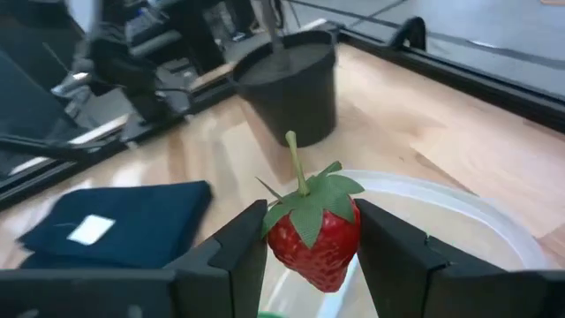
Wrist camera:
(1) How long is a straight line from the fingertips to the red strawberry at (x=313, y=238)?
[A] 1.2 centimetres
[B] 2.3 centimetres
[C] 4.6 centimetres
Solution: B
